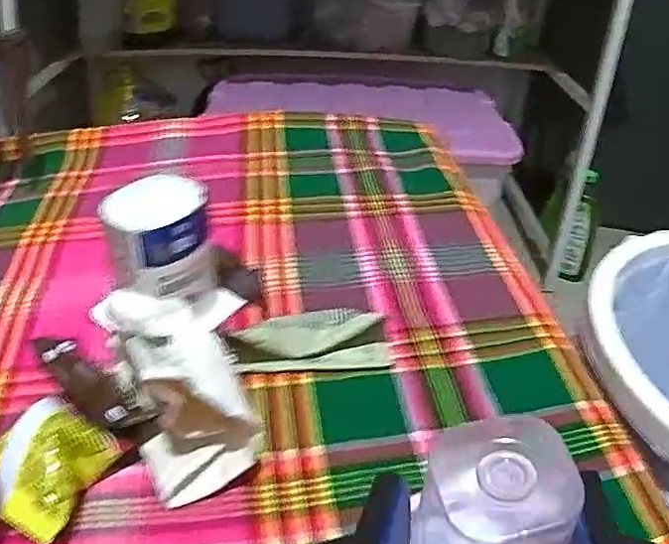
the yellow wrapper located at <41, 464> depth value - 0.19 metres.
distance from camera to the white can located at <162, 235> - 0.25 metres.
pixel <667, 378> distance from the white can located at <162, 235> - 0.35 metres.
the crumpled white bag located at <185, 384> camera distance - 0.19 metres.
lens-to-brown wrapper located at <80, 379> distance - 0.23 metres.
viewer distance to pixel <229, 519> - 0.20 metres.
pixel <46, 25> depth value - 1.01 metres.
